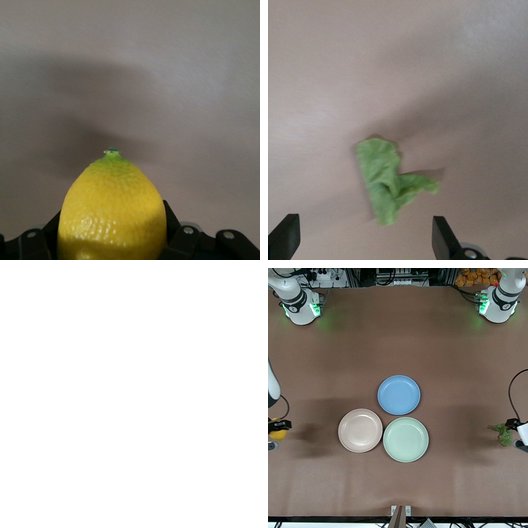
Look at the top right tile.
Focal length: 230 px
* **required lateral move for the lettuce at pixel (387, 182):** right
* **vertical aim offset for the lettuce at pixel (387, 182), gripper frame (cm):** up 0.4
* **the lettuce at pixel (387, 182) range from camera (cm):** 27.0
